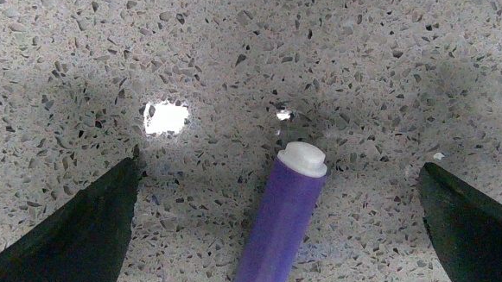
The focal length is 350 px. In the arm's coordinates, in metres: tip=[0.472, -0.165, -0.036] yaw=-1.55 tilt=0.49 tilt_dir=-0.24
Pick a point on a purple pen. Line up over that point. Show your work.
Purple pen: pixel (297, 176)
Going straight down, the gripper lands at: (272, 169)
Error right in the picture ≈ 0.005 m
Error up in the picture ≈ 0.000 m
Picture right, in the arm's axes = (cos(yaw), sin(yaw)) = (cos(-1.55), sin(-1.55)) = (0.021, -1.000)
Picture up, in the arm's axes = (-sin(yaw), cos(yaw)) = (1.000, 0.021)
Move = error right · picture right + error up · picture up = 0.005 · (0.021, -1.000) + 0.000 · (1.000, 0.021) = (0.000, -0.005) m
Target = tip + move = (0.472, -0.165) + (0.000, -0.005) = (0.472, -0.170) m
Distance to move = √(0.000² + (-0.005)²) = 0.005 m
Already lined up (within 0.02 m)? 0.005 < 0.02, so yes
